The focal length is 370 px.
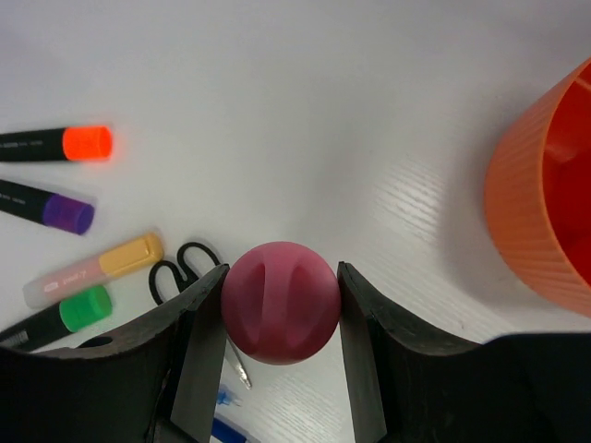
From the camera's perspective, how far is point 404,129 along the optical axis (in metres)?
0.266

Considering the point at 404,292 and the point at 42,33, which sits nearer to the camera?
the point at 404,292

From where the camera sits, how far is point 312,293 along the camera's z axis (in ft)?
0.389

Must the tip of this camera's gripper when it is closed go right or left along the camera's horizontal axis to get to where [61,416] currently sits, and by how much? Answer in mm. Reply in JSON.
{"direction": "left", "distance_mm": 26}

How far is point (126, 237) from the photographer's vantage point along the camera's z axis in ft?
0.948

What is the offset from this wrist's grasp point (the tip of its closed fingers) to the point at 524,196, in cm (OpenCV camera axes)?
(11.5, -3.3, 2.6)

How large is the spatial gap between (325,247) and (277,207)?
0.047m

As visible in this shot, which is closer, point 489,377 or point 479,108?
point 489,377

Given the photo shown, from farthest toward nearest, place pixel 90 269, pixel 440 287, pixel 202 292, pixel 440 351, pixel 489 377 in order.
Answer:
pixel 90 269
pixel 440 287
pixel 202 292
pixel 440 351
pixel 489 377

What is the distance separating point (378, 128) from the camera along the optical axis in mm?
268

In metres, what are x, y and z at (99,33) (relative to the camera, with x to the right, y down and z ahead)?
(-0.168, -0.162, 0.306)

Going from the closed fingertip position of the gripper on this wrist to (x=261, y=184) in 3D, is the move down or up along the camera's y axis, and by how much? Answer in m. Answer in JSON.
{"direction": "up", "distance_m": 0.050}

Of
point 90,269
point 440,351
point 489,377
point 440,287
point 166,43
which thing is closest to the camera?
point 489,377

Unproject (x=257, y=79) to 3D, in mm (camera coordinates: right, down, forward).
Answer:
(-31, -113, 284)

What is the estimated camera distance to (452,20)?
0.876 feet

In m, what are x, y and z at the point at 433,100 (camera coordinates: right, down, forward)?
(0.099, -0.090, 0.265)

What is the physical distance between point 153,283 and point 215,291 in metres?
0.186

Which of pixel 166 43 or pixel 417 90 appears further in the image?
pixel 166 43

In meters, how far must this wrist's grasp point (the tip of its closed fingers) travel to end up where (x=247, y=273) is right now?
0.031

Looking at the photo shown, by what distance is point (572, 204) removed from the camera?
0.212m

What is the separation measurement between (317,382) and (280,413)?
0.036 m

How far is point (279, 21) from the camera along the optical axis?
0.935ft

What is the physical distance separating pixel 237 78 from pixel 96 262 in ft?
0.587

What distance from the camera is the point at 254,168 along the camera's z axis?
10.97 inches

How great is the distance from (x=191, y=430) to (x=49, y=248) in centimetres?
27.5

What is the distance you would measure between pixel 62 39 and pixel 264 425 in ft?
1.173

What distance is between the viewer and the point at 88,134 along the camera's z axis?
0.933 ft
